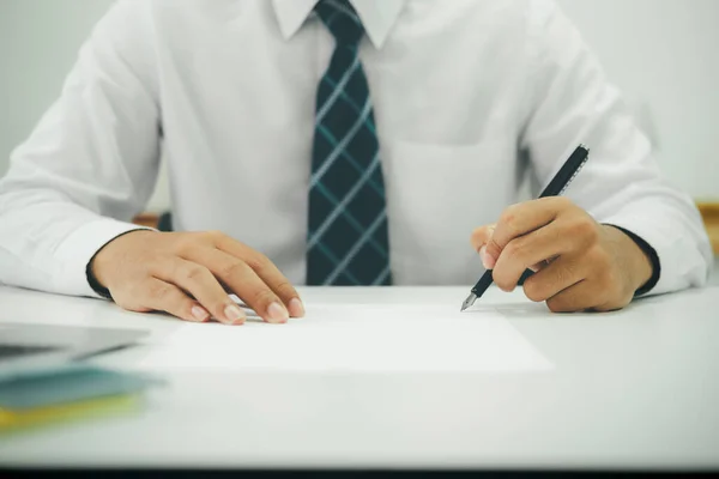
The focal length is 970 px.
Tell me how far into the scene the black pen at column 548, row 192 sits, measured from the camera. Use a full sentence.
The camera sees the black pen at column 548, row 192 at a depth of 65.9 centimeters.
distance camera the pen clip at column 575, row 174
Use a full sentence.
The distance from the camera to the pen clip at column 575, row 174 is 66.8 centimeters.
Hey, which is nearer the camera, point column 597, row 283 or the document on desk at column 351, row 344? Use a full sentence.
Between point column 597, row 283 and the document on desk at column 351, row 344, the one closer to the camera is the document on desk at column 351, row 344.
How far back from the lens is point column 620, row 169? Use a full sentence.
The distance between the lens and point column 620, row 169 is 84.3 centimeters.
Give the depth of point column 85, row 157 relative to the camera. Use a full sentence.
In this image, the depth of point column 85, row 157 is roughly 85.2 centimeters.
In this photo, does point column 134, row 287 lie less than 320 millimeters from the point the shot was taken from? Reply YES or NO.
NO
